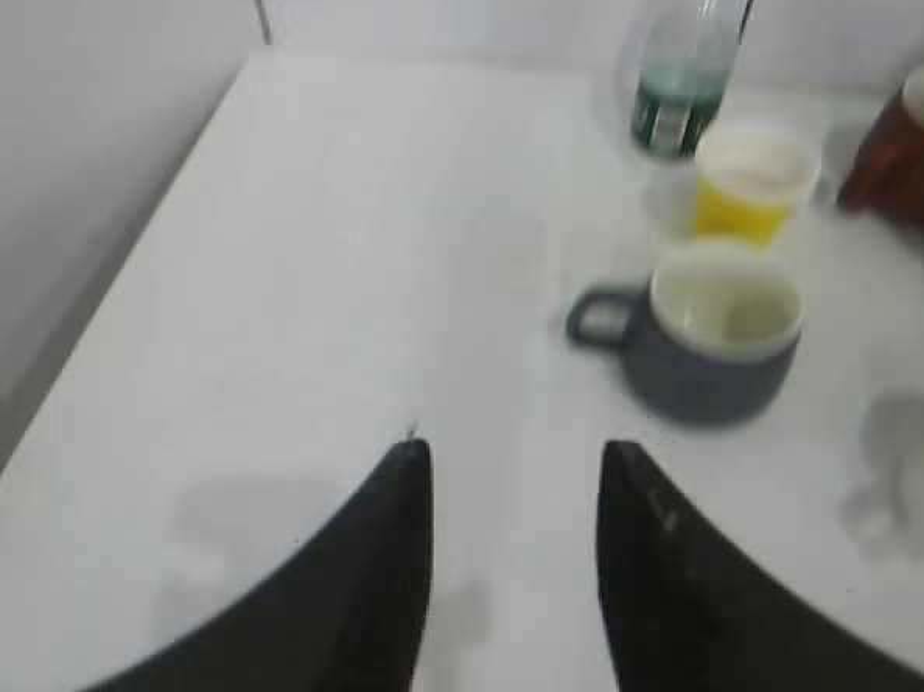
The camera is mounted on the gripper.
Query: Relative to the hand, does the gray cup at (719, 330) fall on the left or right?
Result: right
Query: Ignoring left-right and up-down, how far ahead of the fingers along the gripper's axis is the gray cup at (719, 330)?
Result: 30.5cm
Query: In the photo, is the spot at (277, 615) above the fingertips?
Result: no
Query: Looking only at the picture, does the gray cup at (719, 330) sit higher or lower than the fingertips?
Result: higher
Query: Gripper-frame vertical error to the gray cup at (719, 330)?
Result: down: 10.3cm
